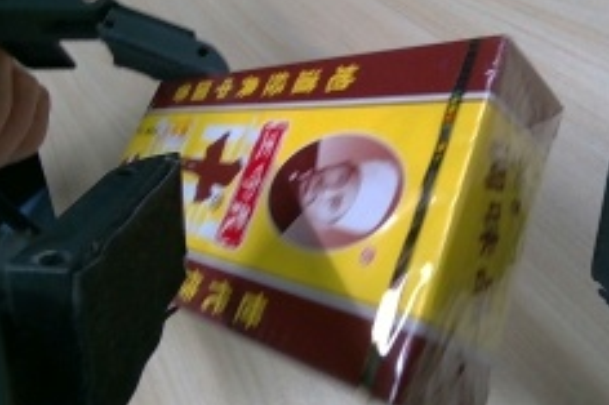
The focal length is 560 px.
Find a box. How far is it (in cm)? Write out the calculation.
Location: (365, 156)
Endpoints: (286, 351), (363, 54)
Size in pixels = sqrt((363 - 286)**2 + (351 - 54)**2) = 307 px
Actual size ~ 5.8 cm
Distance = focal length * actual size / size in pixels = 560 * 5.8 / 307 = 10.6 cm
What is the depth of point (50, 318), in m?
0.06
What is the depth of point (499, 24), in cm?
21.0
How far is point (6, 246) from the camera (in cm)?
13.5
